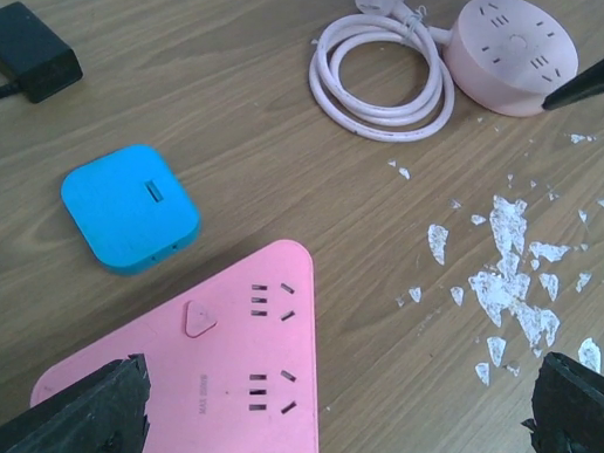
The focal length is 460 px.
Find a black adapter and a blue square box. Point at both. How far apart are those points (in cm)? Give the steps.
Black adapter: at (20, 47), depth ≈ 26.0 cm
Blue square box: at (125, 208), depth ≈ 24.4 cm
Offset across the image ≈ 11.5 cm
Depth offset = 26.0 - 24.4 = 1.6 cm
Straight-line distance = √(offset across the image² + depth offset²) = √(11.5² + 1.6²) = 11.6 cm
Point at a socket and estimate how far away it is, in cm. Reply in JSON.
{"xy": [210, 405], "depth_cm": 19.3}
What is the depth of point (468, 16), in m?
0.348
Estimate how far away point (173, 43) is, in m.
0.316
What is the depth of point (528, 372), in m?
0.270
